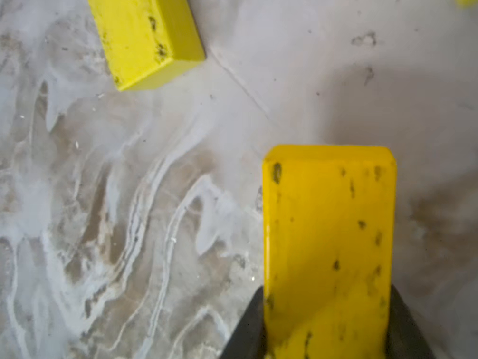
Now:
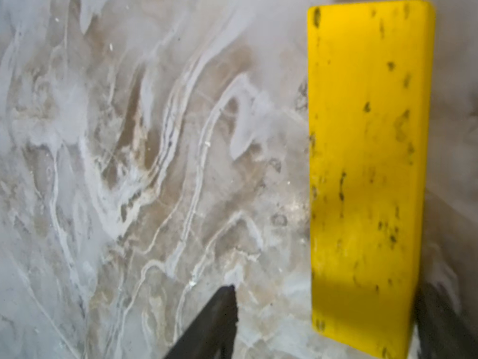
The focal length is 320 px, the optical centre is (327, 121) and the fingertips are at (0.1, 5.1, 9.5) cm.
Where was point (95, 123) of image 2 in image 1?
[59, 218]
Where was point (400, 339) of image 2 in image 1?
out of view
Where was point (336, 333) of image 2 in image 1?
out of view
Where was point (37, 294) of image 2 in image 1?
out of view
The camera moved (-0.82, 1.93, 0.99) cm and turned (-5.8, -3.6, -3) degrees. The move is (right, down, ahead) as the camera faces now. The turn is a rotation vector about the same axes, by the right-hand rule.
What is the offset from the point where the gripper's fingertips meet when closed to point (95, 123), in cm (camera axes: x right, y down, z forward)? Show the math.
Match in image 1: (59, 218)
Lens distortion: small, but non-square pixels can throw off triangulation
Estimated depth ≈ 15.4 cm
Right of the camera = (x − centre x) × depth ÷ focal length = (95 − 327) × 15.4 ÷ 320 = -11.2 cm
Down from the camera = (y − centre y) × depth ÷ focal length = (123 − 121) × 15.4 ÷ 320 = 0.1 cm
From the fingertips = (right, down, depth) − fingertips = (-11.2, 0.1, 15.4) − (0.1, 5.1, 9.5) = (-11.3, -5.0, 5.9) cm
Between the fingers? no
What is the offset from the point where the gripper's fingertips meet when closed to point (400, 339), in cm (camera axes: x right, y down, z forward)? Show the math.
Match in image 1: out of view, so can't triangulate
Estimated depth ≈ 8.7 cm
Right of the camera ≈ 2.0 cm
Down from the camera ≈ 5.6 cm
From the fingertips = (right, down, depth) − fingertips = (2.0, 5.6, 8.7) − (0.1, 5.1, 9.5) = (1.9, 0.5, -0.8) cm
Between the fingers? yes
